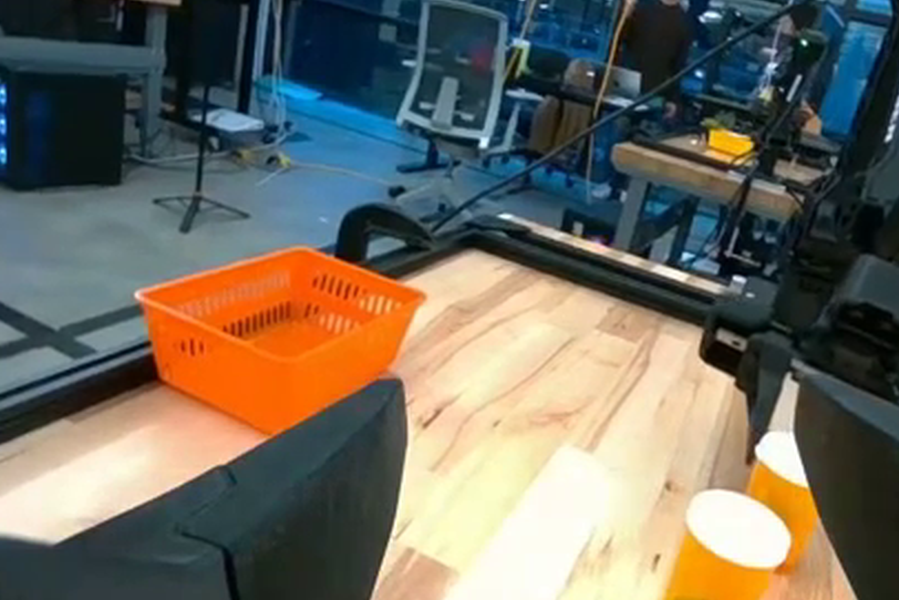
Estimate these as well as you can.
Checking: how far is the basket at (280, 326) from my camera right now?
20.0 inches from the camera.
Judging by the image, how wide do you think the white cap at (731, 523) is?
Just about 1.8 inches.
